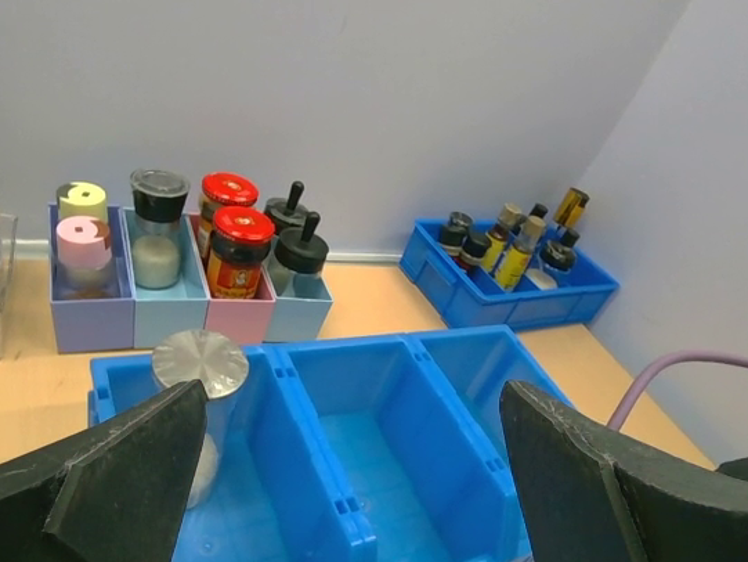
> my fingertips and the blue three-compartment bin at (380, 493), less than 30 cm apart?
no
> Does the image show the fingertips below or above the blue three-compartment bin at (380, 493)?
above
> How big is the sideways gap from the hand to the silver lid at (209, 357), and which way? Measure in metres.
0.11 m left
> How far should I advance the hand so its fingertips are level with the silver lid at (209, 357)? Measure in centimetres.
15 cm
